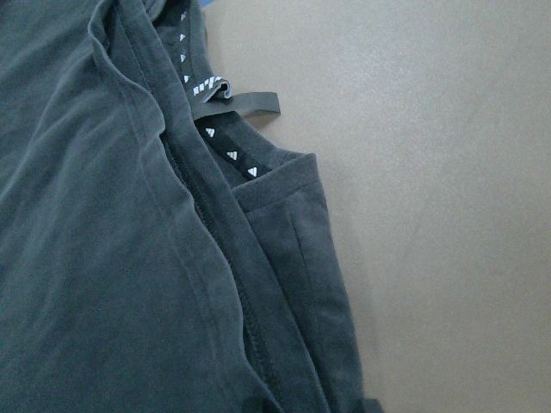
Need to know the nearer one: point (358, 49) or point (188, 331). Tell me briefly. It looks like point (188, 331) is nearer.
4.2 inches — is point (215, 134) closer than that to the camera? No.
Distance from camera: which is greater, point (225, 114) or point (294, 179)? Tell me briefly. I think point (225, 114).
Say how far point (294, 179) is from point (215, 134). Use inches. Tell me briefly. I'd say 2.5 inches.
